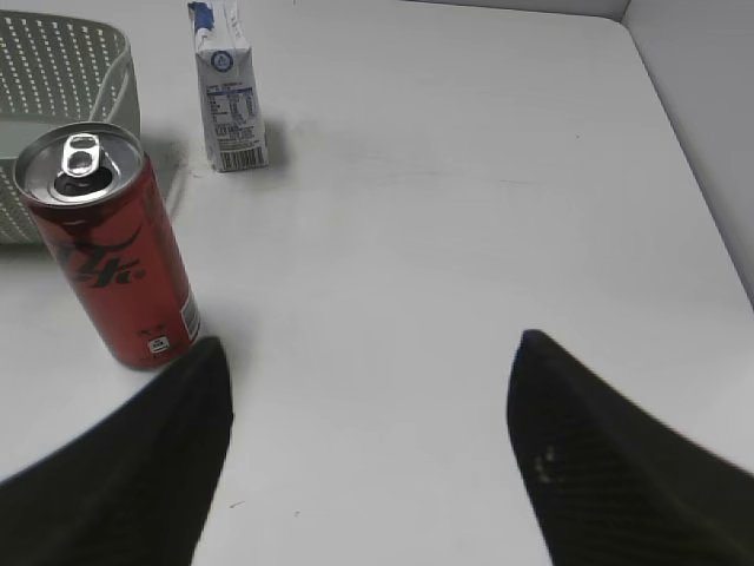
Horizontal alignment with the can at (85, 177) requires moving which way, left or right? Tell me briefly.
Confirmed: left.
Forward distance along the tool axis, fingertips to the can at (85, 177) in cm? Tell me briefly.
14.6 cm ahead.
